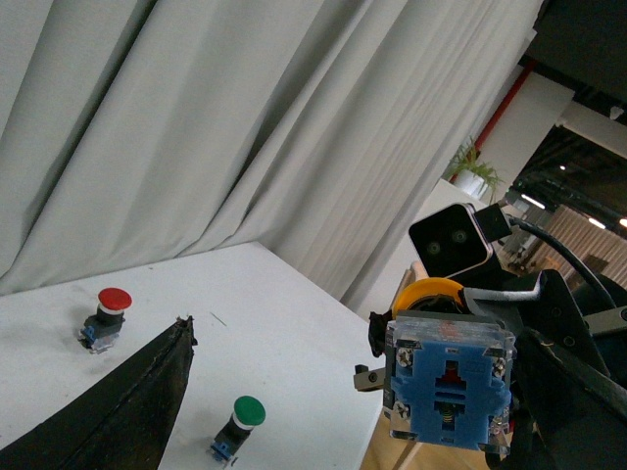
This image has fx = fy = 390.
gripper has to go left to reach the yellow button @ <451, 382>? no
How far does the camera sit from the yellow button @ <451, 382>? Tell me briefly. In this image, the depth of the yellow button @ <451, 382> is roughly 10.1 centimetres.
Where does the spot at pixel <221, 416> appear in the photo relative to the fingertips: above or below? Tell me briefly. The spot at pixel <221, 416> appears below the fingertips in the photo.
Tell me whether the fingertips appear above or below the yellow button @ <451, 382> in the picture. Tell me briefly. In the picture, the fingertips are above the yellow button @ <451, 382>.
